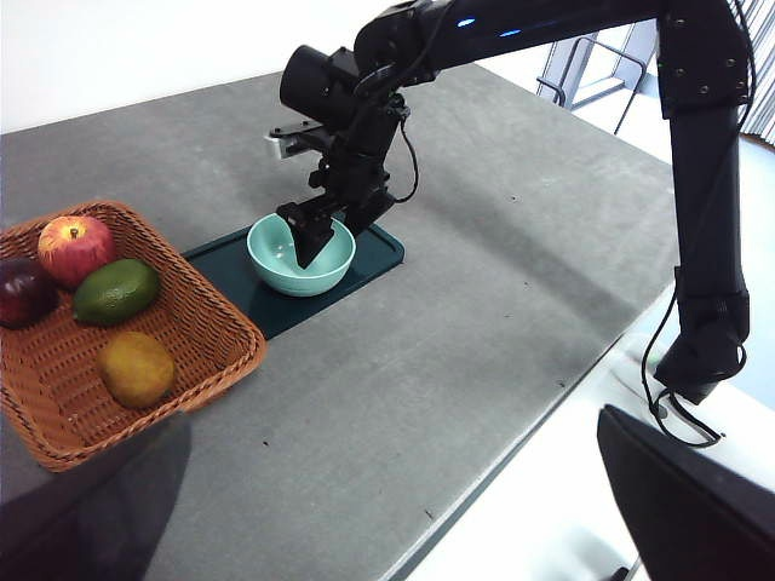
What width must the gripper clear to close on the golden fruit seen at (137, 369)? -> Roughly 6.8 centimeters.
